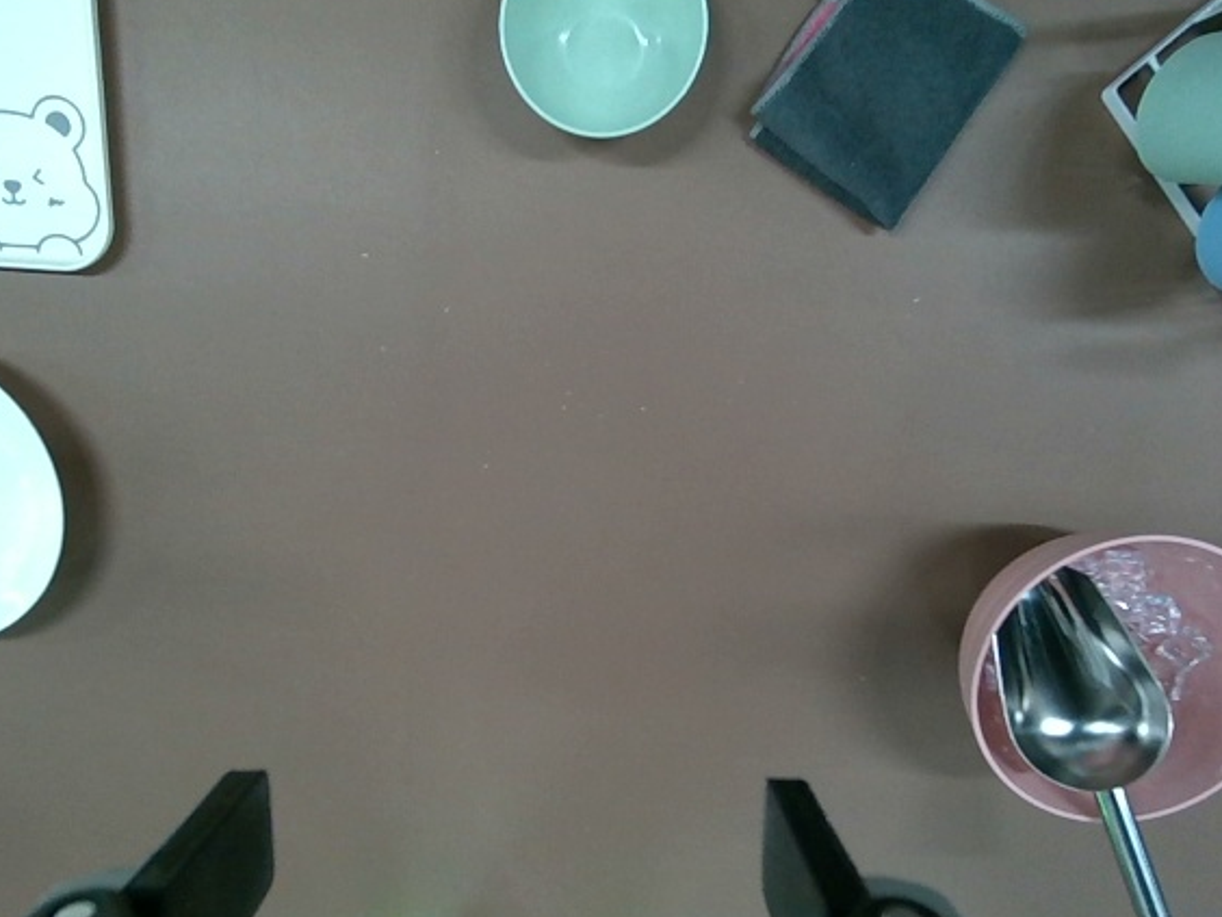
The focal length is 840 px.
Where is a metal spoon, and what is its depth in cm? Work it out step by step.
Position in the image: (1086, 705)
Endpoints: (1062, 783), (1169, 713)
Apparent span = √((1169 − 1062)² + (783 − 713)²) = 128 px
Actual span ≈ 8.0 cm
Depth = focal length × actual span ÷ apparent span = 840 × 8.0 ÷ 128 = 52.5 cm
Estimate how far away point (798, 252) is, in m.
0.559
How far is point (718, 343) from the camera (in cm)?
57.5
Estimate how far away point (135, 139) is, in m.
0.555
